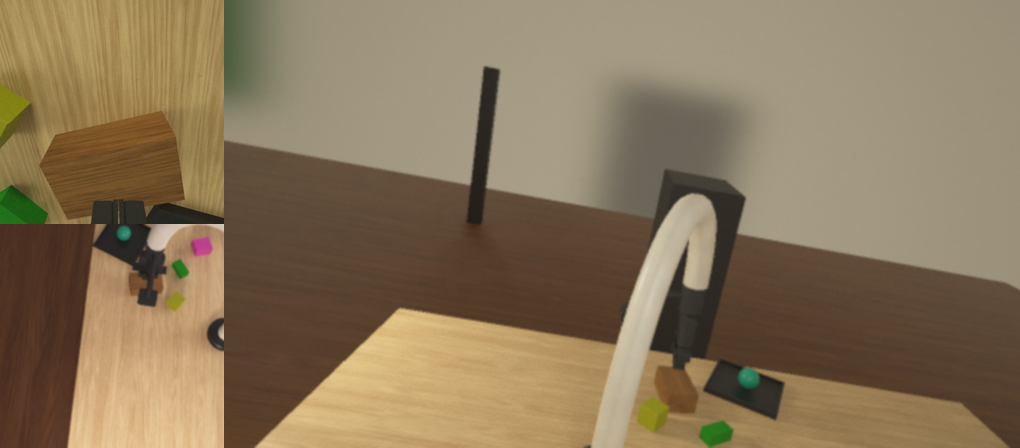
How far vertically does the block at (114, 164) sit from the gripper's forward line, in the gripper's own frame in inches?
0.5 inches up

How far past the fingertips, in the pointing direction, is the block at (114, 164) in inches?
1.0 inches

